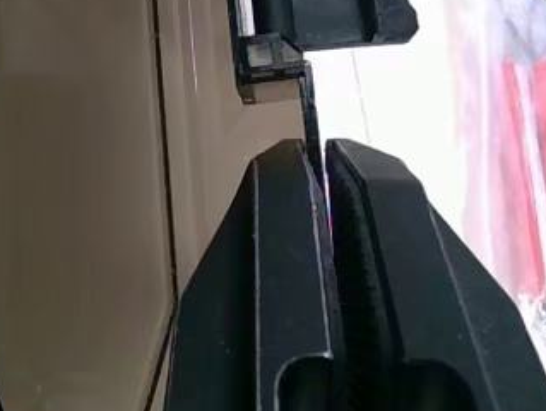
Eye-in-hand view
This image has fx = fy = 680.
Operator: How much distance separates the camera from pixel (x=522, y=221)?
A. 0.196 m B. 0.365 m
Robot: B
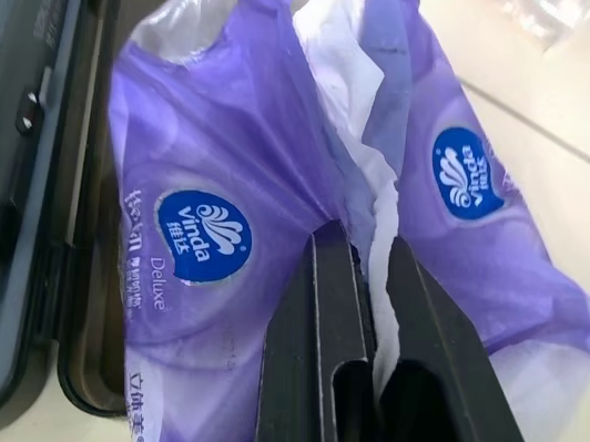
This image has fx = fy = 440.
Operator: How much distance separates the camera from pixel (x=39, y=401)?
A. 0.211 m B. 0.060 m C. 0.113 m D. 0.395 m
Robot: C
